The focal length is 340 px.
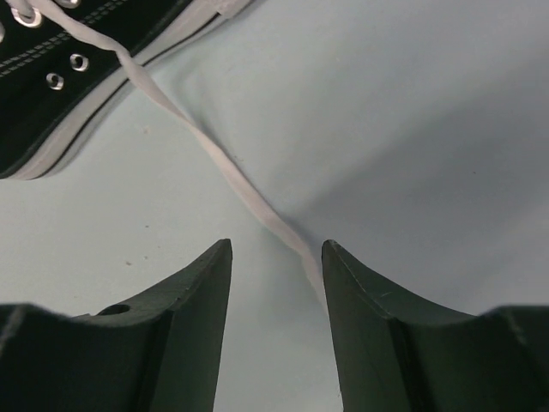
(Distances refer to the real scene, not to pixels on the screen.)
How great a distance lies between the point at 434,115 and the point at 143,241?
177 mm

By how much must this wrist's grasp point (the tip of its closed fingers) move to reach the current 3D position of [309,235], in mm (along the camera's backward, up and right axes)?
(-32, 2, 18)

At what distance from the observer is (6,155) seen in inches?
7.15

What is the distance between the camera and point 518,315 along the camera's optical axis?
0.111 feet

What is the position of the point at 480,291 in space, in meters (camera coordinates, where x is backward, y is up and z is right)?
(-0.164, -0.041, 0.100)

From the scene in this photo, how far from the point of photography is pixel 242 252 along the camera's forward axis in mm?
192

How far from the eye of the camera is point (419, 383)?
0.181 feet

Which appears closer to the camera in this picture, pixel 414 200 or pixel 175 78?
pixel 414 200

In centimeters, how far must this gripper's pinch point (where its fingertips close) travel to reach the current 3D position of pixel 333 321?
4.1

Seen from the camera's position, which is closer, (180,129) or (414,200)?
(414,200)

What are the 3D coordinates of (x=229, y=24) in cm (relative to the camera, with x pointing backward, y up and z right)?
(-17.7, 9.8, -2.6)

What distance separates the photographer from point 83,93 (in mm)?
175

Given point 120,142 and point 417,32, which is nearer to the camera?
point 417,32

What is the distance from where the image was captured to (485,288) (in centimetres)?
16.4

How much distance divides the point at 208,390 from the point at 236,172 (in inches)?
4.47

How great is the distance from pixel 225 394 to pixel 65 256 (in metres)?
0.14

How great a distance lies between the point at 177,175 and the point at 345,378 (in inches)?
5.57

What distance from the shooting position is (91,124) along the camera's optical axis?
199 mm

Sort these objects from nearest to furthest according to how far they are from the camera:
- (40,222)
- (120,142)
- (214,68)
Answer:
1. (214,68)
2. (120,142)
3. (40,222)

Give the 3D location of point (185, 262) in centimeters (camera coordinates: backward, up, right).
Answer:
(-20.2, -3.2, -5.6)

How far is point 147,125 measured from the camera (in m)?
0.20

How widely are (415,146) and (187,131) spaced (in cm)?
12.3

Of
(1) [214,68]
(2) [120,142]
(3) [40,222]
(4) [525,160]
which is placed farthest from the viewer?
(3) [40,222]

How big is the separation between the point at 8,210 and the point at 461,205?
0.28m

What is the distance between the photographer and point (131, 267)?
212mm

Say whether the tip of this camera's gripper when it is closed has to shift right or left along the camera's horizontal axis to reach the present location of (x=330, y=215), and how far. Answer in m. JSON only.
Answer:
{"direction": "right", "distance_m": 0.029}

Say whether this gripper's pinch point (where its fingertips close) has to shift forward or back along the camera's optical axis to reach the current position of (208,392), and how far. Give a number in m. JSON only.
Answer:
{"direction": "back", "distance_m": 0.047}
